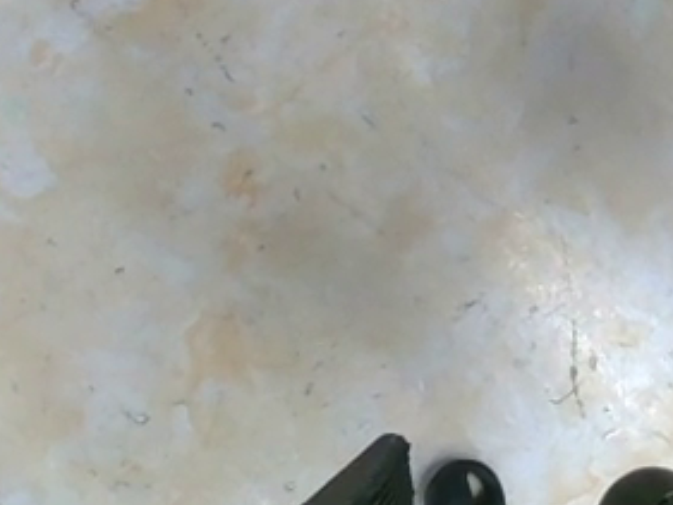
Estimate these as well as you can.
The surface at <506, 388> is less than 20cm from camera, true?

No

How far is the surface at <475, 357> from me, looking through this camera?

31.9cm

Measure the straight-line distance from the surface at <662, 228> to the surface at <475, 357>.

7.8cm

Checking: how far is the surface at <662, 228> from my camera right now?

33.3cm

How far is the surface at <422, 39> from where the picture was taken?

31.9cm

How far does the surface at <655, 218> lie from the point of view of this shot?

33.3cm

